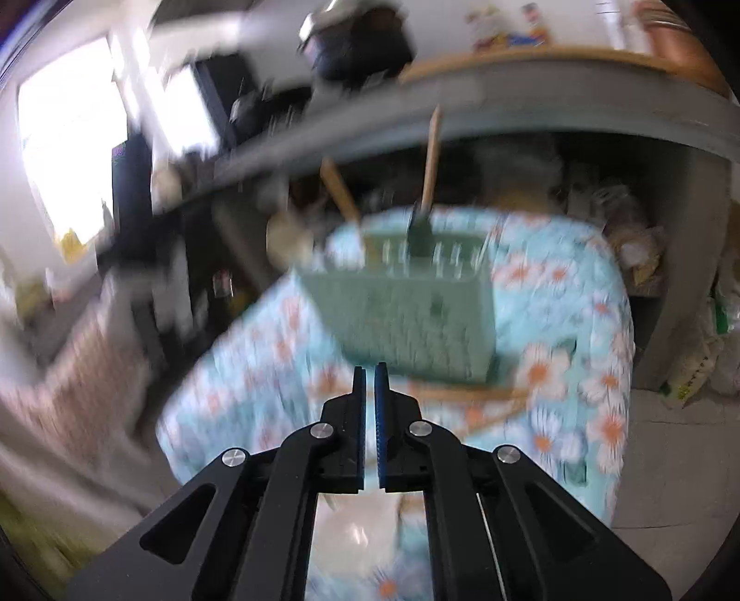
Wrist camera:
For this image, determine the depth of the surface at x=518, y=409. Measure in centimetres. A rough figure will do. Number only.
21

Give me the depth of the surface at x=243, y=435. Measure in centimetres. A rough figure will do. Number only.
29

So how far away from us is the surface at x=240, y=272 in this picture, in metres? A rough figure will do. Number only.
1.21

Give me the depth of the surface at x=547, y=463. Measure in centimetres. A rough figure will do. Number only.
16

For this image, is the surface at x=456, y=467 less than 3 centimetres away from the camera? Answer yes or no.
no

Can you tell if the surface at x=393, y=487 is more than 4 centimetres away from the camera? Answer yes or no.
yes

